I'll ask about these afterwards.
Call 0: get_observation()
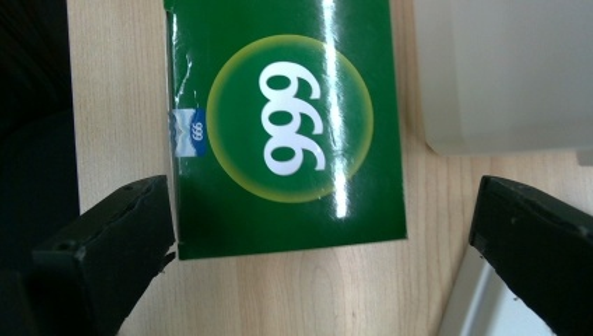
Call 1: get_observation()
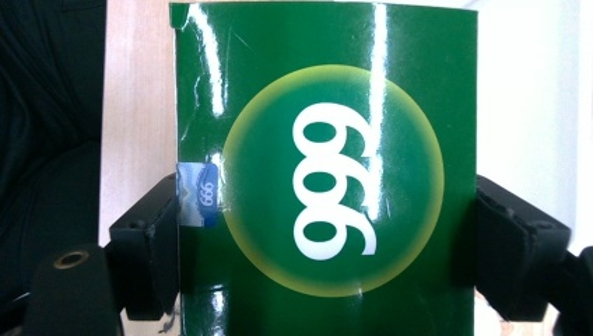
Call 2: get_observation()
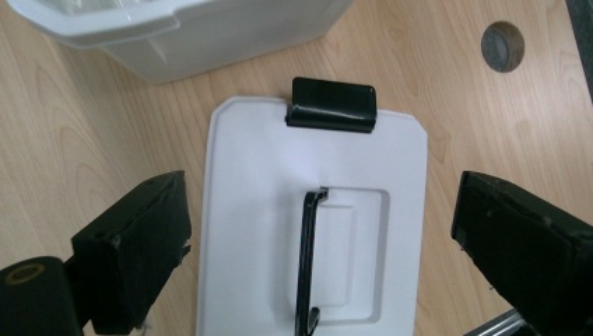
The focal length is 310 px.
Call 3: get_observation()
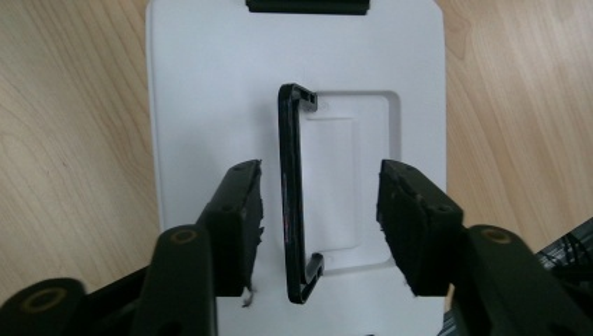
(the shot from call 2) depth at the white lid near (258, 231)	226mm
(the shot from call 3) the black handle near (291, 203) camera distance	138mm
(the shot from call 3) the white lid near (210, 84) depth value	164mm
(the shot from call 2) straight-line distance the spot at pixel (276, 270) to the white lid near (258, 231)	34mm
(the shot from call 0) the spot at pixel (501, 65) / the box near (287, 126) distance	90mm
